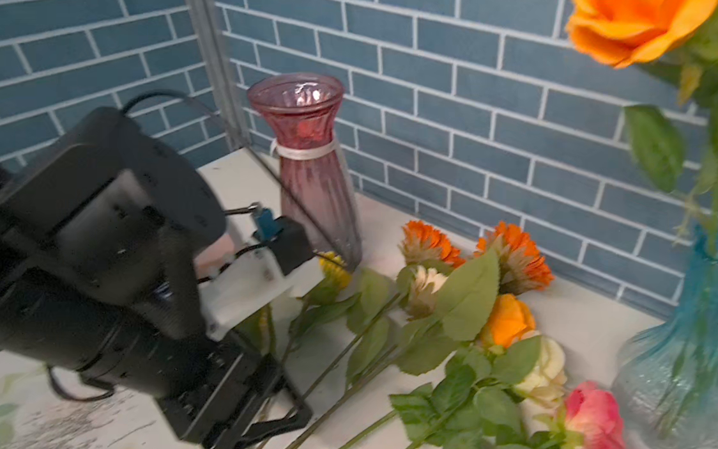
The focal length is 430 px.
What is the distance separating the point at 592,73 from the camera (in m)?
0.46

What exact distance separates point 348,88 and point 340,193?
238 millimetres

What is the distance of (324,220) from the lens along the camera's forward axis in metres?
0.54

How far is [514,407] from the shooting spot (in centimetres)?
37.8

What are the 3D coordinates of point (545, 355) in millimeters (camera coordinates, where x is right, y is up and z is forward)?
(187, -121, 394)

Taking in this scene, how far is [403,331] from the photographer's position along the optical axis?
456 millimetres

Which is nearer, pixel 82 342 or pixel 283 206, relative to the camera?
pixel 82 342

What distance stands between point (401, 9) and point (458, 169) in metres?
0.20

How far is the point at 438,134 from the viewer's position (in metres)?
0.64

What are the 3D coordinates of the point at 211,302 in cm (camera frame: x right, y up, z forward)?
(-8.2, -4.4, 25.9)

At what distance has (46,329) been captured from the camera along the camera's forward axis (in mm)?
226

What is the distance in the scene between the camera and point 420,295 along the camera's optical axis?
0.47 m

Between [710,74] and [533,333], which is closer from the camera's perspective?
[710,74]

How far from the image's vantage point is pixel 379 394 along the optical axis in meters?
0.44

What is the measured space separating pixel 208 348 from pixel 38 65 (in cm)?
61.0

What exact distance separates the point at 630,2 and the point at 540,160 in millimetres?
372

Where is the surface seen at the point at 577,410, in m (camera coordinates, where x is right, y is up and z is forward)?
(0.197, -0.155, 0.344)

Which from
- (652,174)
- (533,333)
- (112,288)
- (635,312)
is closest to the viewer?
(112,288)

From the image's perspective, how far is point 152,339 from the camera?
0.26 m

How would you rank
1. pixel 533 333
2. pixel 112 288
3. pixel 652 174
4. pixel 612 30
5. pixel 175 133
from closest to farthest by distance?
pixel 612 30 → pixel 112 288 → pixel 652 174 → pixel 533 333 → pixel 175 133

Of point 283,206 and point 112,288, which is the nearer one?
point 112,288

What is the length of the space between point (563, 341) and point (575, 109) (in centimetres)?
25.3

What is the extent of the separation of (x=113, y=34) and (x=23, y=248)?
65.6cm
